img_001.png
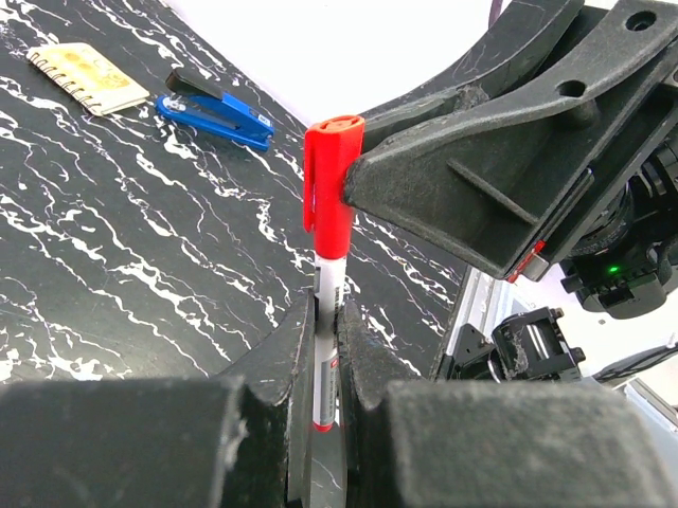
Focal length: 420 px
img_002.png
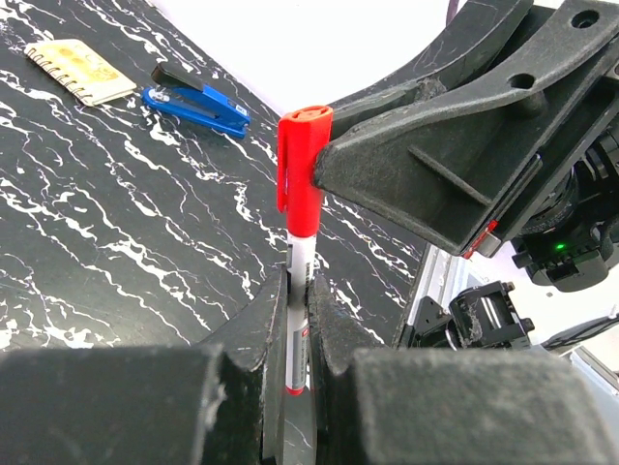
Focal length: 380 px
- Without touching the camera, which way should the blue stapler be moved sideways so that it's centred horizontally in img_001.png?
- right
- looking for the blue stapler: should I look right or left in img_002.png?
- left
